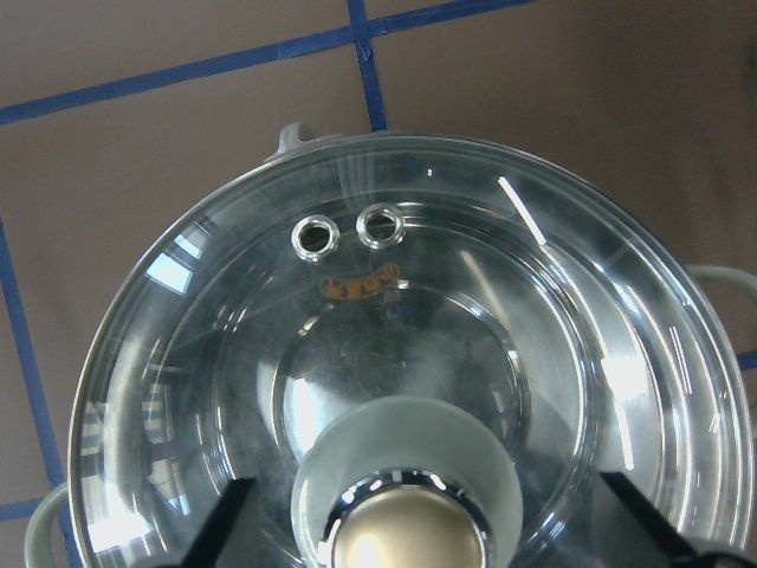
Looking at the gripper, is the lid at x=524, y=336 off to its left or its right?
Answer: Right.
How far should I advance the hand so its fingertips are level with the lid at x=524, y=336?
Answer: 106 millimeters.
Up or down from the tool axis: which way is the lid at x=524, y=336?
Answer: Up.
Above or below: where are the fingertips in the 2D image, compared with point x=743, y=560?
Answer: Above.
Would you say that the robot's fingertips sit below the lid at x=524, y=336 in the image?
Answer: Yes.
